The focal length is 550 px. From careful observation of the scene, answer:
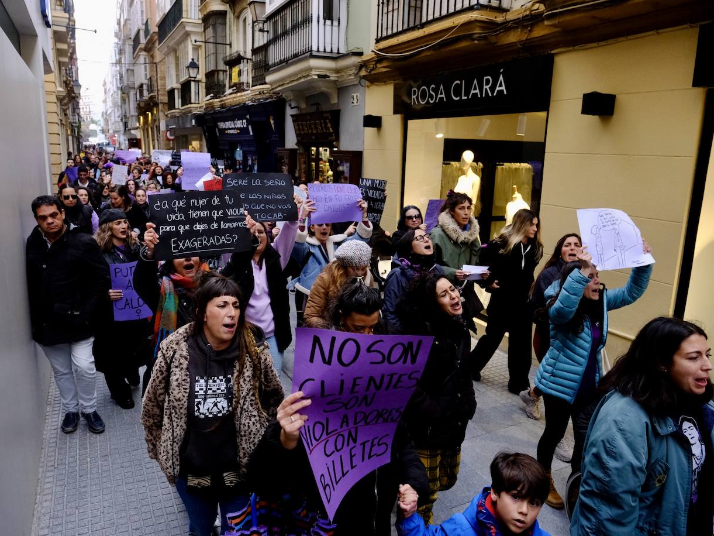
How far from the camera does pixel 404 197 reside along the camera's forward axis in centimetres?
977

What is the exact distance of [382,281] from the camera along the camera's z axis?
5436 mm

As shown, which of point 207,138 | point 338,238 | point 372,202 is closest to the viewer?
point 338,238

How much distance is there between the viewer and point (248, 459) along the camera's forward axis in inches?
99.5

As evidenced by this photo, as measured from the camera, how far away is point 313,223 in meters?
5.51

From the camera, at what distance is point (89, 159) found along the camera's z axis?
85.5ft

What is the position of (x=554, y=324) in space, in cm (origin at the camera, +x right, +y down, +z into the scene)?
(130, 37, 366)

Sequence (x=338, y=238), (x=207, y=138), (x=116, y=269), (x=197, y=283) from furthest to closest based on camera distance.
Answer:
(x=207, y=138)
(x=338, y=238)
(x=116, y=269)
(x=197, y=283)

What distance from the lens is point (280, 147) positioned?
16.1 meters

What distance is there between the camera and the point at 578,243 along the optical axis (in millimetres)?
4456

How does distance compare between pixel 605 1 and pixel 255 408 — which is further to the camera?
pixel 605 1

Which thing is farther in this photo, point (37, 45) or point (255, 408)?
point (37, 45)

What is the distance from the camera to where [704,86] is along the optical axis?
4.80 m

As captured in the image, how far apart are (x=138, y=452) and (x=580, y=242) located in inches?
157

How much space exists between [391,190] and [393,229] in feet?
2.33

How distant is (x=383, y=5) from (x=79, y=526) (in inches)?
349

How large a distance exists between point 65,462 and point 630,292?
4.39 metres

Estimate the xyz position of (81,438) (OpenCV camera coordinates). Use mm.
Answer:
(-2295, 1420, 4566)

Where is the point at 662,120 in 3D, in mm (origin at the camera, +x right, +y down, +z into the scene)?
(2859, -1378, 5194)

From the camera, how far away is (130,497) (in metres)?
3.80

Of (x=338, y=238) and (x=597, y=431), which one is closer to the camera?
(x=597, y=431)

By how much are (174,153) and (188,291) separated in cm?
1274

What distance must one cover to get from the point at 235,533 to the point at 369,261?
7.29 feet
